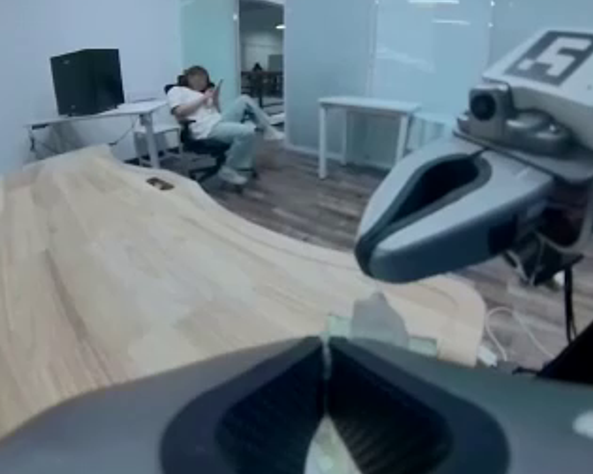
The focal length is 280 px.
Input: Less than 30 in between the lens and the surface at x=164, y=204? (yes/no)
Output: yes
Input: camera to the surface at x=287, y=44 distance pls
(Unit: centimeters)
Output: 287.5 cm
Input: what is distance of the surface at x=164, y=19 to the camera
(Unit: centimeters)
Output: 251.7 cm
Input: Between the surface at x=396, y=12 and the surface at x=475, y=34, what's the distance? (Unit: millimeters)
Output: 774 mm
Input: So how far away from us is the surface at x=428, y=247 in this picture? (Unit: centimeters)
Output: 9.3 cm
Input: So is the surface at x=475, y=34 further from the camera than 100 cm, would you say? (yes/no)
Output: yes
